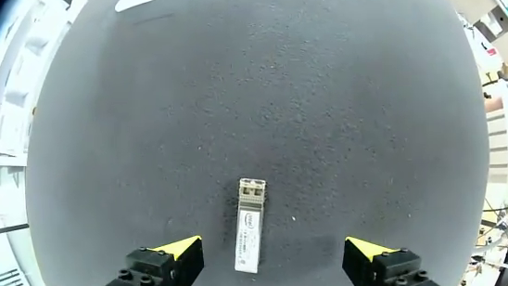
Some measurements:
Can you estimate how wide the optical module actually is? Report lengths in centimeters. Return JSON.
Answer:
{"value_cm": 1.4}
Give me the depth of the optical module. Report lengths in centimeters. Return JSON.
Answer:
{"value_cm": 10.4}
